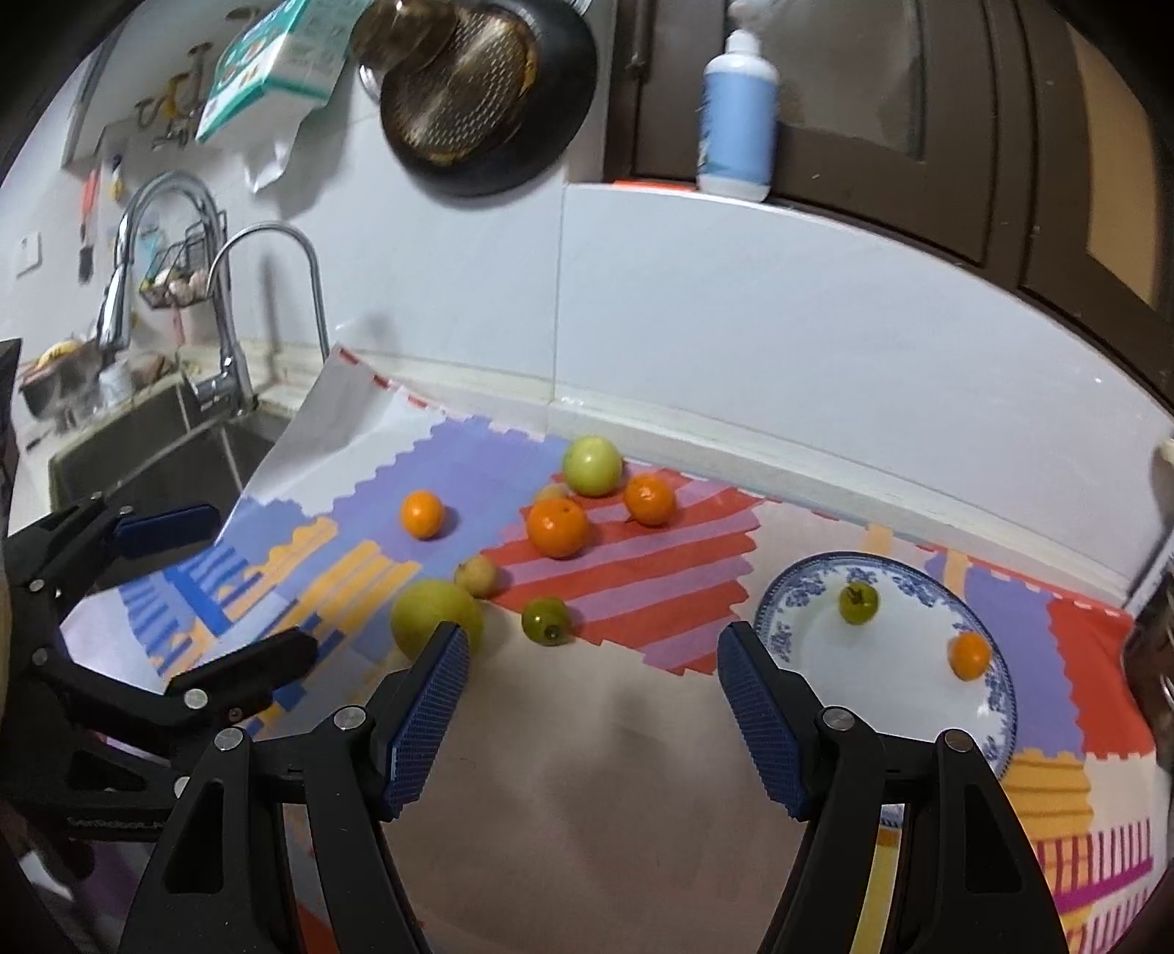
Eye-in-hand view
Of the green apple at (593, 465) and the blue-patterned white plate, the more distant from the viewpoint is the green apple.
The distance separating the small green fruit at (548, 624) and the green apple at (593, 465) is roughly 150 millimetres.
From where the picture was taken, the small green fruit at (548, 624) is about 236 millimetres away.
